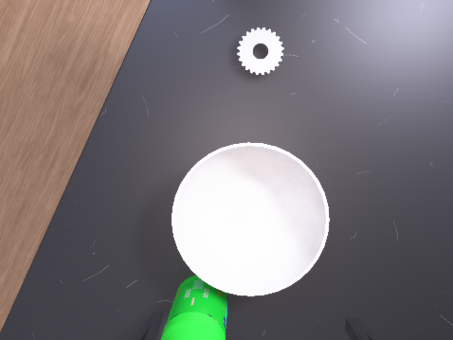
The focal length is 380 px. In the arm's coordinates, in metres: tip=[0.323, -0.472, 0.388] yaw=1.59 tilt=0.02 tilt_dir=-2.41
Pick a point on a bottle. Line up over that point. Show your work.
Bottle: at (194, 335)
Going straight down, the gripper lands at: (242, 179)
Gap right in the picture: about -0.040 m
Gap up in the picture: about -0.125 m
Picture right, in the arm's axes = (cos(yaw), sin(yaw)) = (cos(1.59), sin(1.59)) = (-0.019, 1.000)
Picture up, in the arm's axes = (-sin(yaw), cos(yaw)) = (-1.000, -0.019)
Move = gap right * picture right + gap up * picture up = -0.040 * (-0.019, 1.000) + (-0.125) * (-1.000, -0.019) = (0.126, -0.038) m
New position = tip + move = (0.323, -0.472) + (0.126, -0.038) = (0.449, -0.510) m
Length of the move = sqrt(0.126^2 + (-0.038)^2) = 0.132 m
Already lined up (within 0.02 m)? 0.132 >= 0.02, so no
